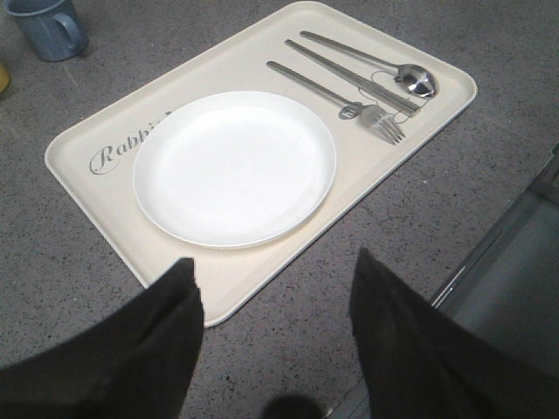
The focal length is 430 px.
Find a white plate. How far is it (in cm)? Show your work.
Position in the image: (236, 168)
Endpoints: (134, 169), (334, 169)
Span in pixels = 334 - 134 = 200 px
Physical span ≈ 18.1 cm
Depth = focal length · physical span / span in pixels = 430 · 18.1 / 200 = 38.9 cm
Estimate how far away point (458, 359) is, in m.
0.072
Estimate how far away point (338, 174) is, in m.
0.392
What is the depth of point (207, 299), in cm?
32.7
